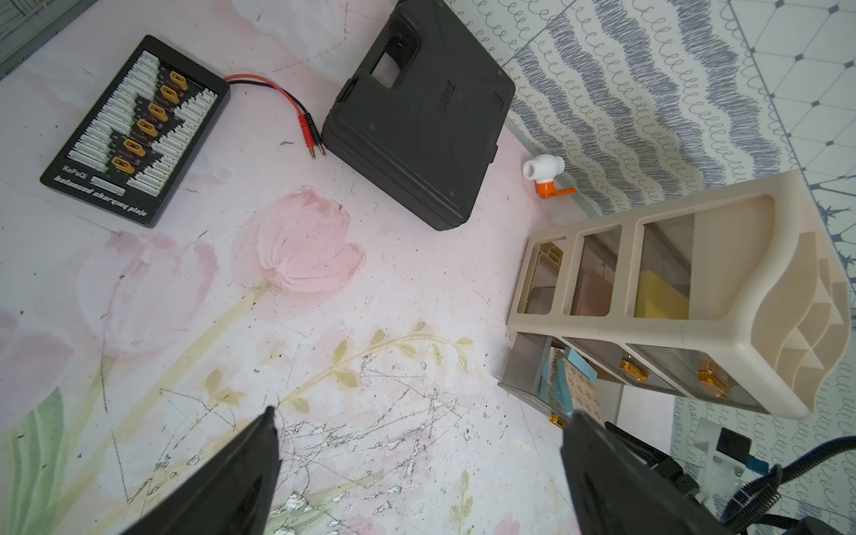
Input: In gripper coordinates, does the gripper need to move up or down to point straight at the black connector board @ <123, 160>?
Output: Up
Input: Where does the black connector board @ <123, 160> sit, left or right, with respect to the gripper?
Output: Left
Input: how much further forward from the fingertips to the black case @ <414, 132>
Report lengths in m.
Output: About 0.290 metres
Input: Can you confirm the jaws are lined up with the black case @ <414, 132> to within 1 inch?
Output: No
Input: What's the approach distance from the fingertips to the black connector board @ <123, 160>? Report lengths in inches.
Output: About 7.2 inches
